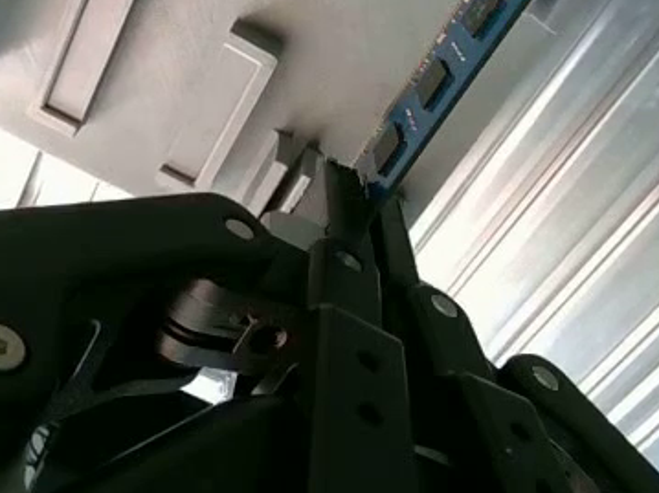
Query: Between the surface at (474, 360) and the surface at (648, 162), how far is it?
Result: 17.5 cm.
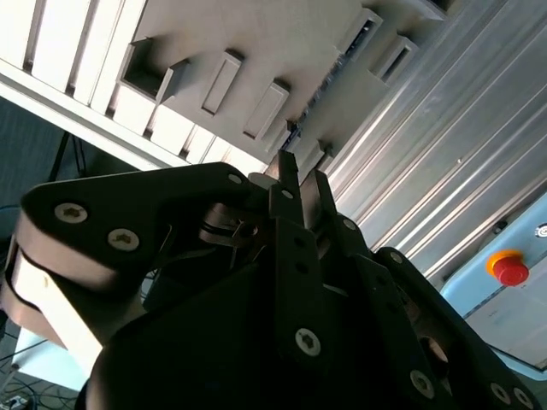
Query: Between the ram at pixel (332, 79) and the surface at (320, 353), how far is it?
Result: 27.0 cm.
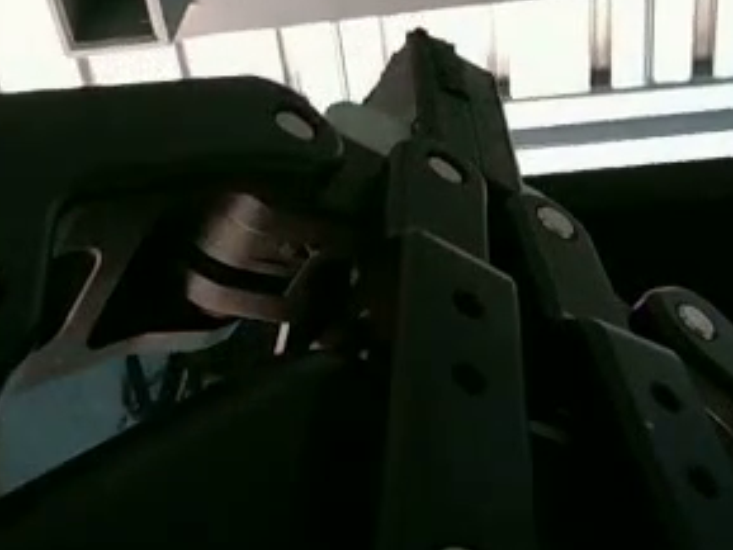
Query: Between the surface at (379, 44) and the surface at (267, 117), how far is it?
Result: 27.8 cm.
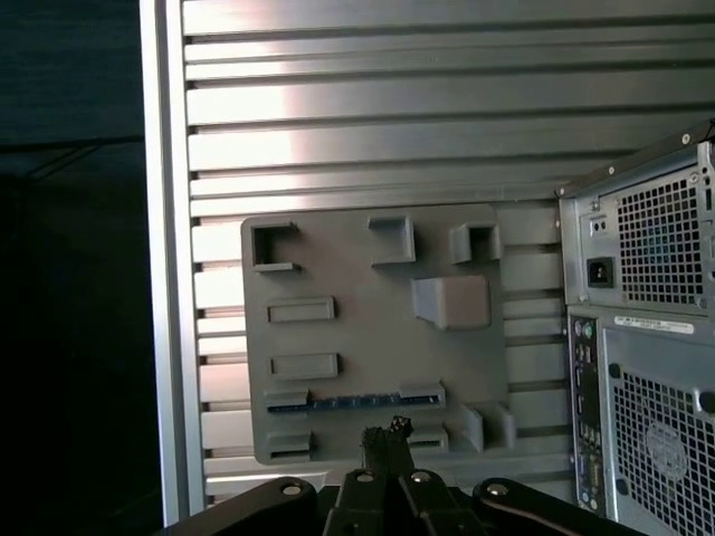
Query: Between the grey holder plate at pixel (346, 268) and the surface at (24, 125), how far is it?
Result: 131.6 cm.
